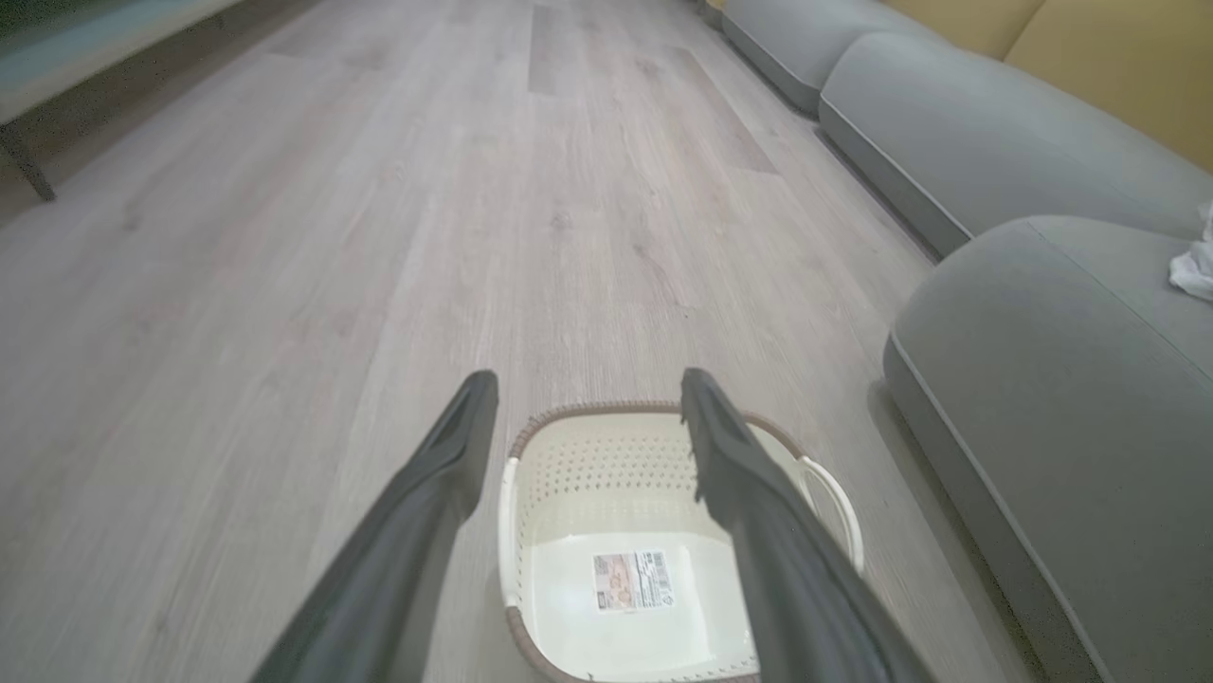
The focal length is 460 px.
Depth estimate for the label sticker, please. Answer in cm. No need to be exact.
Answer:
about 48 centimetres
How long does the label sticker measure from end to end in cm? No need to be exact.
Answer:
about 8 centimetres
